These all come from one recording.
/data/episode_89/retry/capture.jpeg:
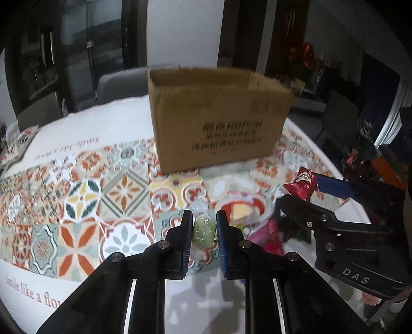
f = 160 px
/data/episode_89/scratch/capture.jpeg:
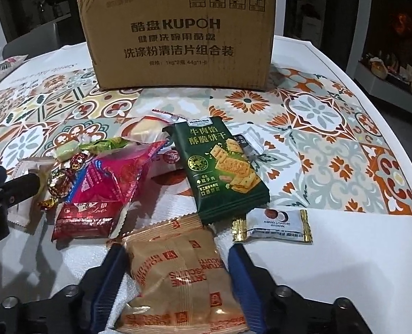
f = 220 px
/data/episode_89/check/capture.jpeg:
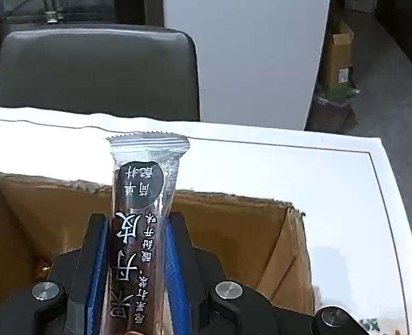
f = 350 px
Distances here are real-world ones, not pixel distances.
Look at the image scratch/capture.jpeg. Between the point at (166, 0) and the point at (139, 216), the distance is nine inches.
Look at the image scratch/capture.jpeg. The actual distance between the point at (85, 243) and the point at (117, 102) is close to eight inches.
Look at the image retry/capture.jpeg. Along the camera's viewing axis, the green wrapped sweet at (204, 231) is five inches out.
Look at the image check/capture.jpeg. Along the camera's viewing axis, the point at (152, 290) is four inches out.
